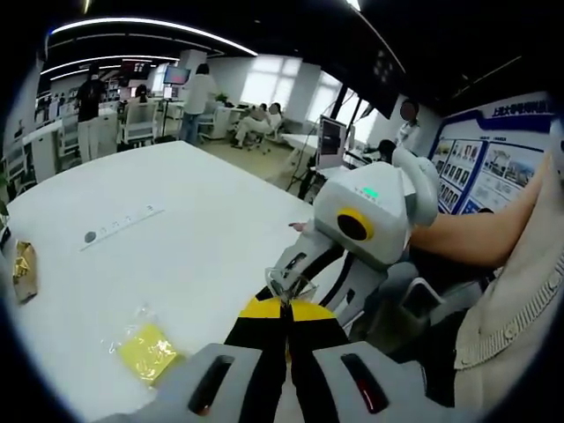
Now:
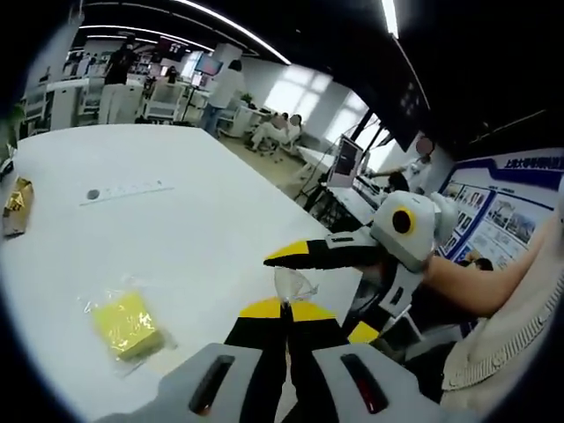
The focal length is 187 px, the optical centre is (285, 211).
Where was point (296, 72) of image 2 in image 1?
[265, 61]
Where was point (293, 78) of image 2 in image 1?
[264, 68]
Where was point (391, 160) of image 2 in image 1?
[378, 129]
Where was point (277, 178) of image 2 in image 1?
[267, 170]
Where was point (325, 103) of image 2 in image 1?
[300, 85]
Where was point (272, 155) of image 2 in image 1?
[259, 147]
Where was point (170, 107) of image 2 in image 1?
[147, 125]
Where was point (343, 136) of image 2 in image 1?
[322, 116]
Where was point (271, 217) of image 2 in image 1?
[267, 214]
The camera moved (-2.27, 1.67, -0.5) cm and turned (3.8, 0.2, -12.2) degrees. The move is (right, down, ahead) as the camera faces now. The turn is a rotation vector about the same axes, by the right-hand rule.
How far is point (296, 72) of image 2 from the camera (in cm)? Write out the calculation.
In image 1: (265, 61)
Lens distortion: too large to triangulate
Estimated depth ≈ 436.1 cm
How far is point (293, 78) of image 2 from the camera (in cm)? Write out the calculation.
In image 1: (264, 68)
Lens distortion: too large to triangulate
Estimated depth ≈ 444.2 cm
